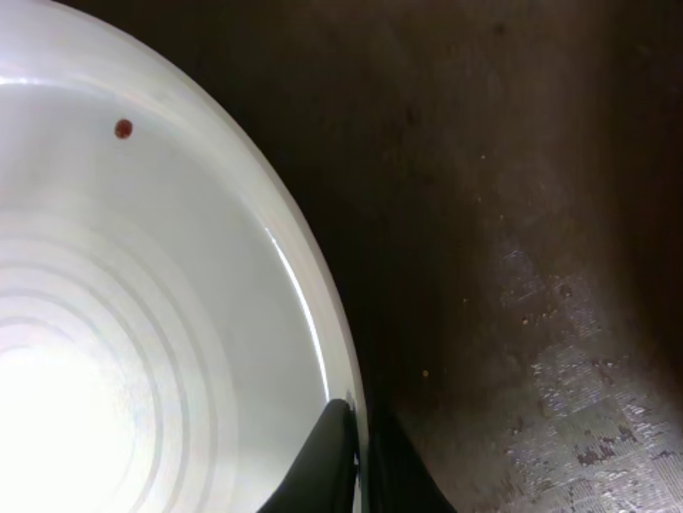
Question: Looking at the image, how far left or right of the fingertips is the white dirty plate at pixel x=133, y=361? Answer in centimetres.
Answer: 6 cm left, roughly.

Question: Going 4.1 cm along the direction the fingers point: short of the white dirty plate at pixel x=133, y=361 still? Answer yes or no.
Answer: No

